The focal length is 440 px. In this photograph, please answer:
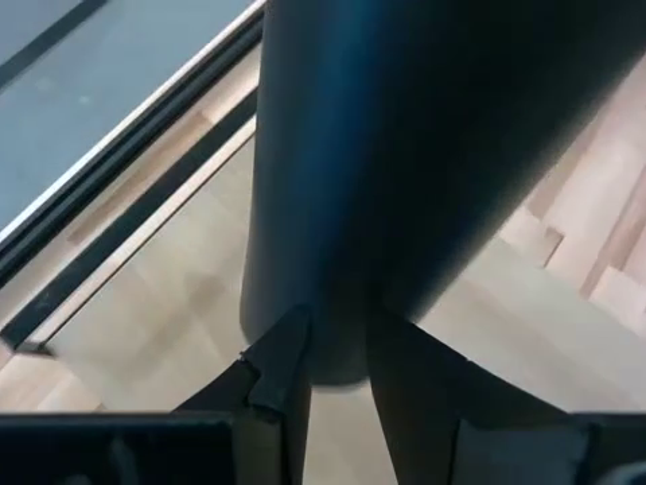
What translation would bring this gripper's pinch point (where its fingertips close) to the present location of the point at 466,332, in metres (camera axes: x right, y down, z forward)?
(0.069, 0.026, 0.117)

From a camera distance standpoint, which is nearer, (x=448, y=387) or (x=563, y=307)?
(x=448, y=387)

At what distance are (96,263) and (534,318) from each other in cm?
21.9

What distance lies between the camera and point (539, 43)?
0.204 ft

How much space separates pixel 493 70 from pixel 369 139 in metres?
0.021

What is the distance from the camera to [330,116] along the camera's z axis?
0.076m

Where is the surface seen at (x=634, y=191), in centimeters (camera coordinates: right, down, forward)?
(29.8, -4.8, 43.1)

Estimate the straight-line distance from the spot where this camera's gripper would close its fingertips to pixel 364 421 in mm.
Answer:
118

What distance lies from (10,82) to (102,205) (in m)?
1.351

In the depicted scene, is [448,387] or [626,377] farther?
[626,377]

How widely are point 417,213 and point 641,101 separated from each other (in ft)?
1.683

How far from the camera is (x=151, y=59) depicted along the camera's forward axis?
55.60 inches

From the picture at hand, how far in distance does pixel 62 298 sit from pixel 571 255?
40.4cm

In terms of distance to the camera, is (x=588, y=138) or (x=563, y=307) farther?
(x=588, y=138)

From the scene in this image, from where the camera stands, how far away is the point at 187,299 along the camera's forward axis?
8.67 inches

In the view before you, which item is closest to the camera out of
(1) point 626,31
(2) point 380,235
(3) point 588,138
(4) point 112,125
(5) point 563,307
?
(1) point 626,31

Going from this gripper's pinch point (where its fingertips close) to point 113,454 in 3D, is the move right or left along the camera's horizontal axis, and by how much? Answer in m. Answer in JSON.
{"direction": "left", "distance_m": 0.021}

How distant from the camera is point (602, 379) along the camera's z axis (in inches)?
8.80

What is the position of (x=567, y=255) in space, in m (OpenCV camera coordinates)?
(0.220, 0.012, 0.404)

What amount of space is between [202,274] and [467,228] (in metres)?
0.163

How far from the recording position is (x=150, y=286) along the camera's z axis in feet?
0.725

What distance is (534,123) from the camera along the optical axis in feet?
0.244

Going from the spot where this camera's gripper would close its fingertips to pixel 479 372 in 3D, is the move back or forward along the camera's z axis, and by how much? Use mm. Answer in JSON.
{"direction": "back", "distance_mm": 39}

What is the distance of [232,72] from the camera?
0.445 meters

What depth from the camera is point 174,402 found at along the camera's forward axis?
0.203 m

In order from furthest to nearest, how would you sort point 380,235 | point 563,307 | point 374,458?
point 563,307
point 374,458
point 380,235

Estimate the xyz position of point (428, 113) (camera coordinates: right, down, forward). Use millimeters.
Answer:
(17, -20, 70)
